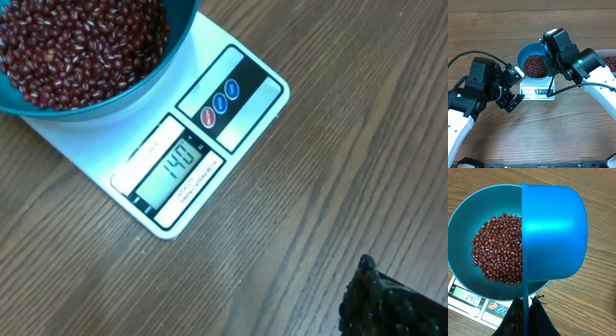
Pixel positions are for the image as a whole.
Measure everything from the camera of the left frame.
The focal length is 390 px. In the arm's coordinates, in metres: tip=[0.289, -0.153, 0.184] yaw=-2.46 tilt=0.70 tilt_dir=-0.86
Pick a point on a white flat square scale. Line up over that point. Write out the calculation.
White flat square scale: at (104, 148)
Going straight down, the gripper lands at: (175, 260)
Gap right in the picture ≈ -0.051 m
Gap up in the picture ≈ 0.078 m
Picture right, in the arm's axes = (cos(yaw), sin(yaw)) = (cos(-2.46), sin(-2.46)) = (-0.777, -0.630)
Picture up, in the arm's axes = (-sin(yaw), cos(yaw)) = (0.630, -0.777)
Move = gap right * picture right + gap up * picture up = -0.051 * (-0.777, -0.630) + 0.078 * (0.630, -0.777) = (0.089, -0.028) m
Goal = tip + move = (0.289, -0.153) + (0.089, -0.028) = (0.378, -0.181) m
Length of the move = sqrt(0.089^2 + (-0.028)^2) = 0.093 m
Lined up before moving (within 0.02 m)? 0.093 >= 0.02, so no
